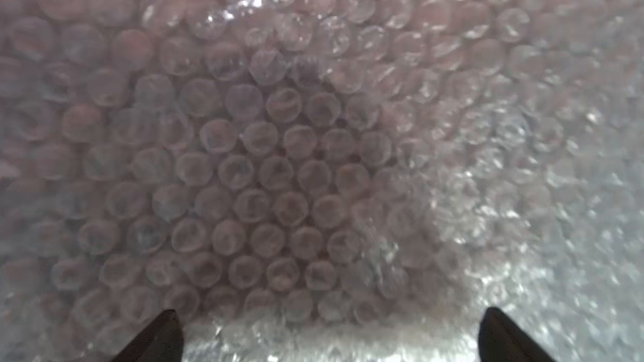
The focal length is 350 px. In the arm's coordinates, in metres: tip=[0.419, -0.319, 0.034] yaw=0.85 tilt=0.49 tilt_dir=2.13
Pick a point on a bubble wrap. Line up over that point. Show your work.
Bubble wrap: at (412, 76)
Going straight down, the gripper lands at: (323, 304)
Gap right in the image ~ 0.028 m
Gap up in the image ~ 0.066 m
Image right, in the arm's axes = (cos(yaw), sin(yaw)) = (cos(0.85), sin(0.85)) = (0.660, 0.751)
Image up, in the arm's axes = (-sin(yaw), cos(yaw)) = (-0.751, 0.660)
Move = gap right * image right + gap up * image up = 0.028 * (0.660, 0.751) + 0.066 * (-0.751, 0.660) = (-0.031, 0.065) m
Target = tip + move = (0.419, -0.319) + (-0.031, 0.065) = (0.388, -0.254) m
Distance to move = sqrt((-0.031)**2 + 0.065**2) = 0.072 m
Lined up already (within 0.02 m)? 0.072 >= 0.02, so no
